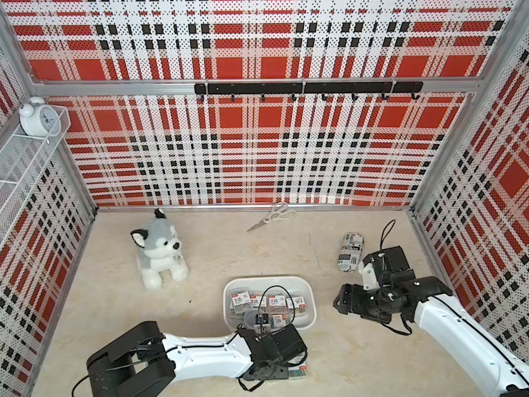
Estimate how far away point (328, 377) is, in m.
0.863
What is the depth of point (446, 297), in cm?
56.8
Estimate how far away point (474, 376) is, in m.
0.481
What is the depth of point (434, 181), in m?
1.146
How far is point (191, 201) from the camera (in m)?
1.290
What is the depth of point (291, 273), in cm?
106.5
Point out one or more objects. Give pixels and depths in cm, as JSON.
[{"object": "white handled scissors", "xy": [280, 210], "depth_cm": 122.6}, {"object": "white plastic storage box", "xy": [287, 301], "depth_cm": 96.9}, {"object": "grey white husky plush", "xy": [159, 254], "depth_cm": 91.7}]
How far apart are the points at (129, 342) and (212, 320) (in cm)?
47.7
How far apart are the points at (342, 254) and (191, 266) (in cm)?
47.6
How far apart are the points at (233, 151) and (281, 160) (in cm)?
16.4
